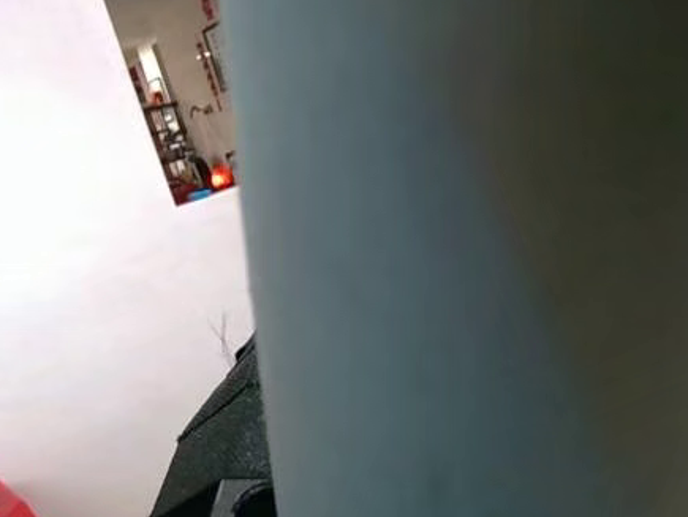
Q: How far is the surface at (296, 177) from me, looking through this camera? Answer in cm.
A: 5.2 centimetres
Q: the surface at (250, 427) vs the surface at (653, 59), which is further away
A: the surface at (250, 427)
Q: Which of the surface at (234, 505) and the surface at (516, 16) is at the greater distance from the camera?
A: the surface at (234, 505)
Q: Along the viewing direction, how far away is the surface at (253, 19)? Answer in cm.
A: 4.9 centimetres
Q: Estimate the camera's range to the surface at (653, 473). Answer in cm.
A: 5.5 centimetres
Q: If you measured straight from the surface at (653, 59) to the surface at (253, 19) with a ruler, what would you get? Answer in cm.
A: 2.9 centimetres
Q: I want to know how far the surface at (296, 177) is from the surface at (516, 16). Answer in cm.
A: 2.1 centimetres
